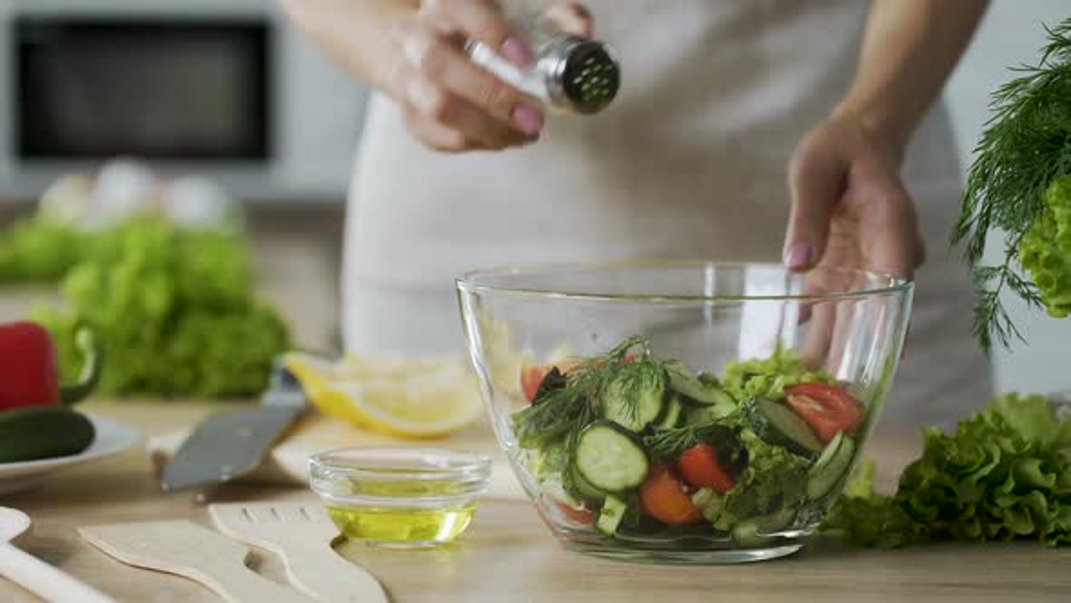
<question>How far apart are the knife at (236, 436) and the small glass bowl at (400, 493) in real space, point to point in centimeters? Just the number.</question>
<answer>28</answer>
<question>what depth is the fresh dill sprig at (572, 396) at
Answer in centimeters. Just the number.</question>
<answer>119</answer>
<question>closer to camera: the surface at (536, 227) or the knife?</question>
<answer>knife</answer>
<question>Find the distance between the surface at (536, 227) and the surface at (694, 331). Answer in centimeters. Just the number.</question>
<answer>69</answer>
